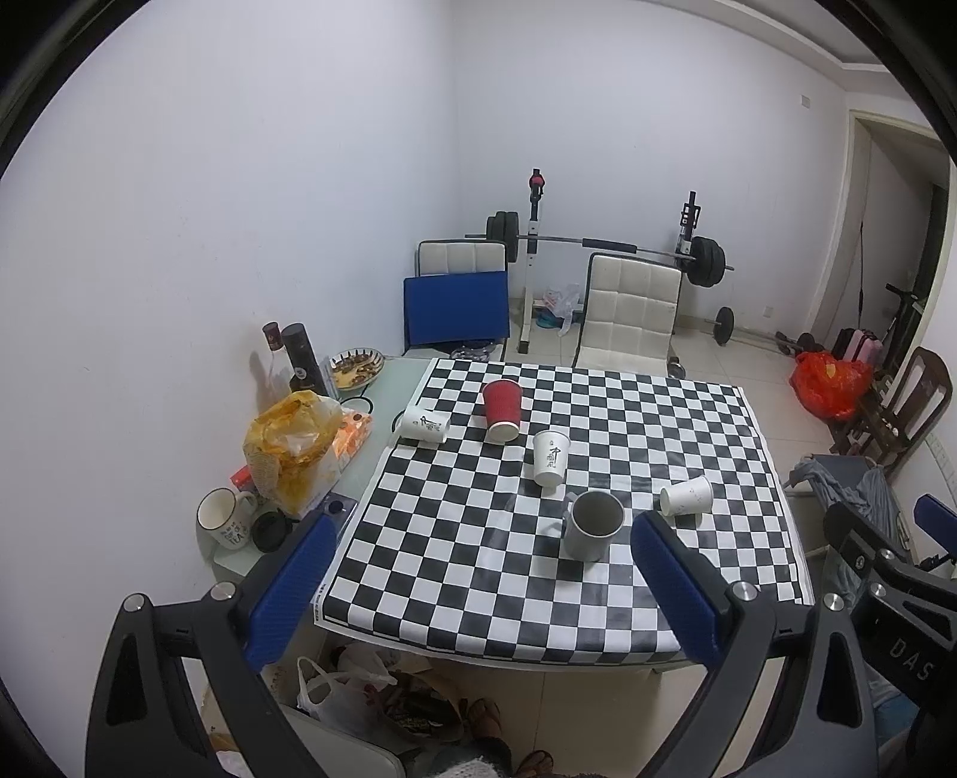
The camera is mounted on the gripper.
the red cup grip opening ... 3.0 inches
snack plate position in the image ... [356, 367]
white printed cup position in the image ... [551, 458]
checkered cloth (x, y) ... [479, 569]
